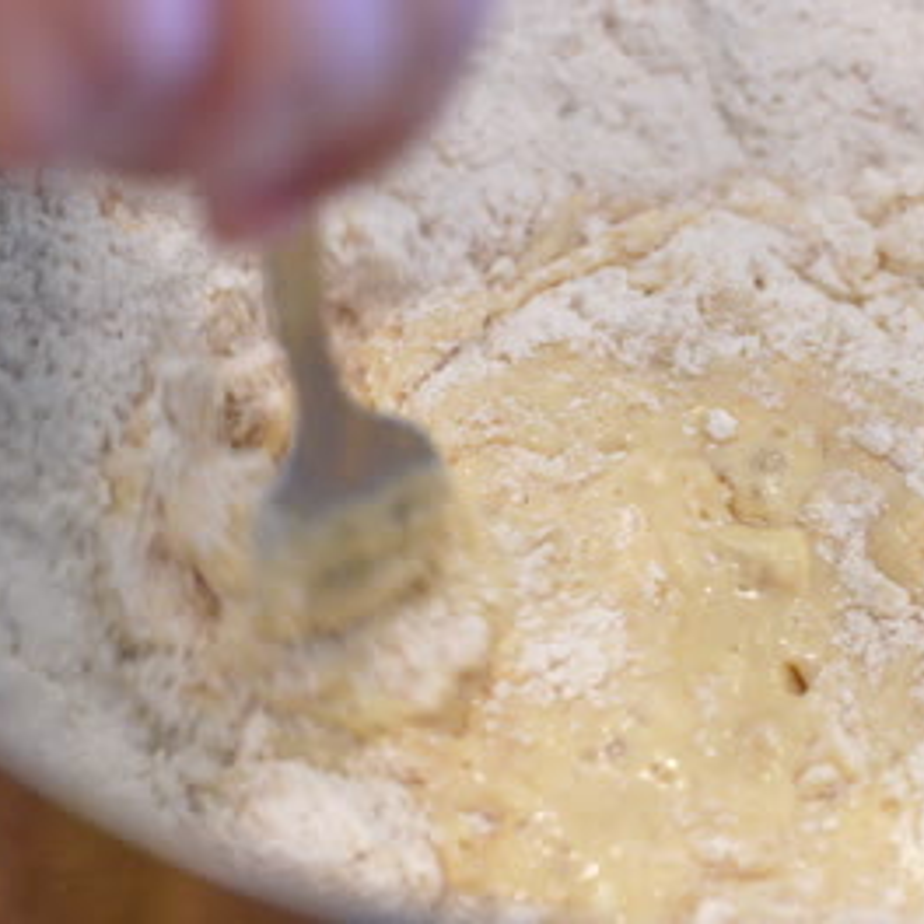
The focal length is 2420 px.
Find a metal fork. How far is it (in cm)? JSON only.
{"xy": [341, 481], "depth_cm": 39.3}
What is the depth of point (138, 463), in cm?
42.4
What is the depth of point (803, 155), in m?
0.506
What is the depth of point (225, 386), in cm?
43.3
